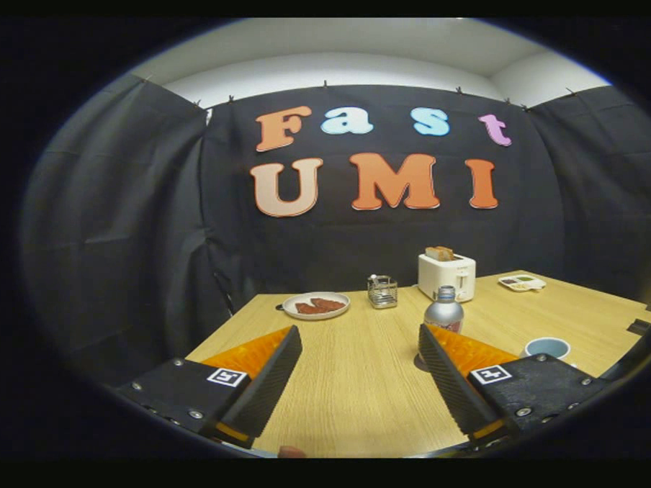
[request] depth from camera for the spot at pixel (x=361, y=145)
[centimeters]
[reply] 75.1 centimeters.
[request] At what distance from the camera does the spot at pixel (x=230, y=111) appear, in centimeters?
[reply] 78.0 centimeters.
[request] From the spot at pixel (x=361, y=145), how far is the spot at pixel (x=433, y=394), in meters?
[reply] 0.822 meters.
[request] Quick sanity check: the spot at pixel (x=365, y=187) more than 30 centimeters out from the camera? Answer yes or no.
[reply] Yes.
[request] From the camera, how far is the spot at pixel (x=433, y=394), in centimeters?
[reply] 24.1 centimeters.
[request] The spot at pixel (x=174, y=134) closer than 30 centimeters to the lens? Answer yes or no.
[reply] No.
